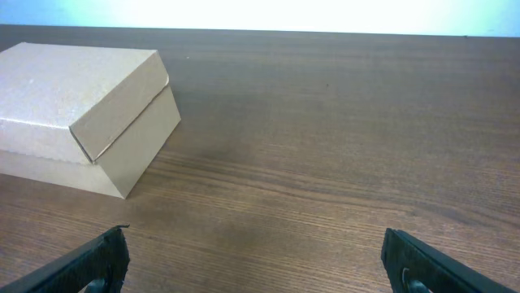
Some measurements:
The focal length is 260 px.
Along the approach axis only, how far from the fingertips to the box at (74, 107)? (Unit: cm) About 14.2 centimeters, forward only.
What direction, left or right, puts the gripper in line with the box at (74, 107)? My answer: left.
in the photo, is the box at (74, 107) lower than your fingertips No.
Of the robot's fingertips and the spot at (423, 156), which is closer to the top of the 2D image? The spot at (423, 156) is nearer the top of the 2D image than the robot's fingertips.
